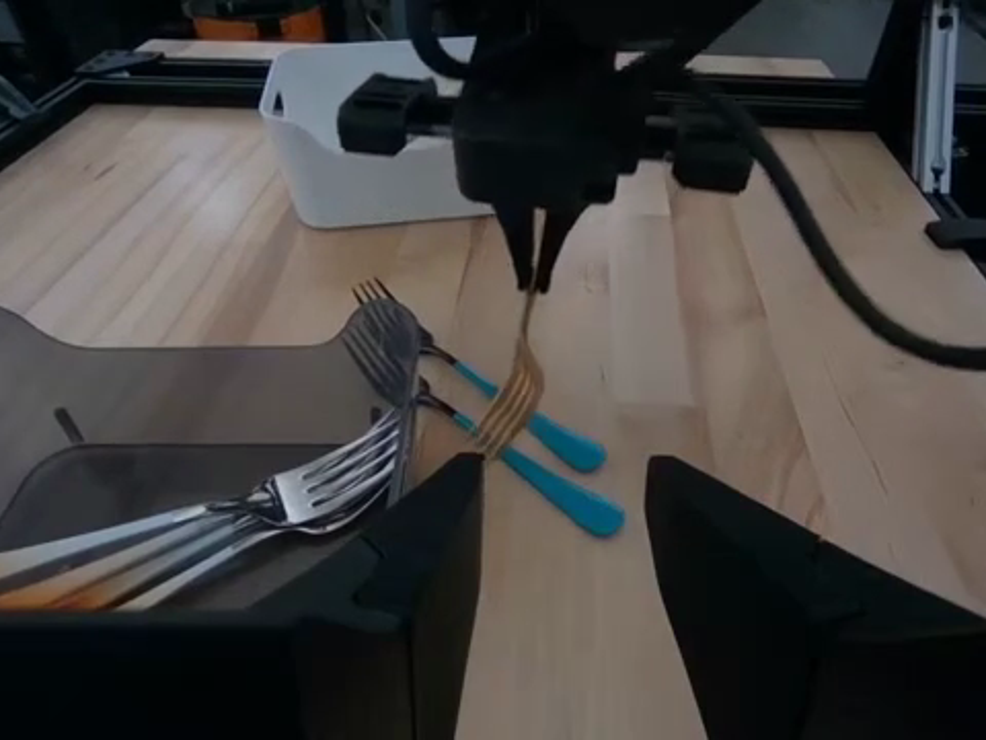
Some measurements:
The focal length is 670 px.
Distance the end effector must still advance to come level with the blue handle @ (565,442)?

0.189 meters.

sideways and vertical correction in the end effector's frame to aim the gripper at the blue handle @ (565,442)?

Right: 0.014 meters; down: 0.081 meters.

